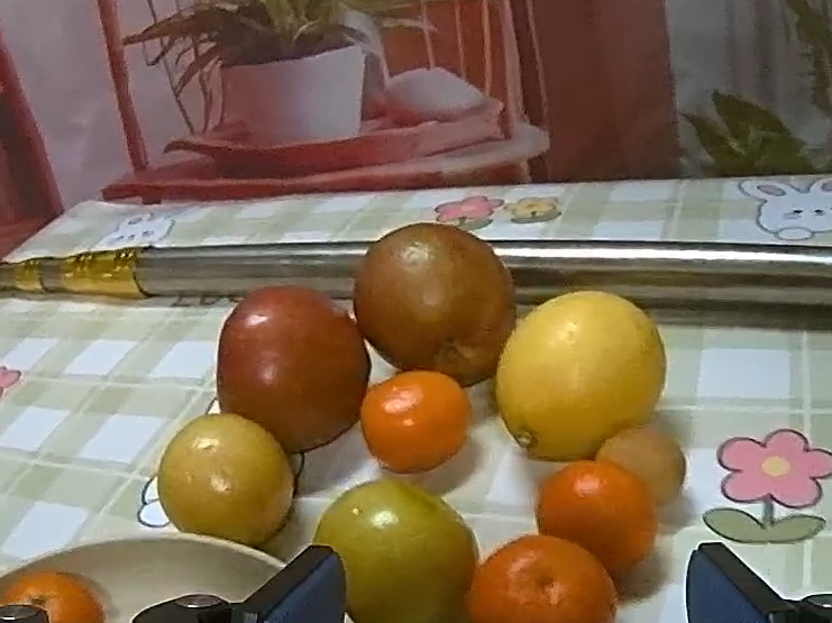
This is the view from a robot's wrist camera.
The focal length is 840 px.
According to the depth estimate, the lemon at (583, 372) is 26.8 cm from the camera.
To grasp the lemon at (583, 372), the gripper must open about 5.9 cm.
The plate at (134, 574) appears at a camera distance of 24.9 cm.
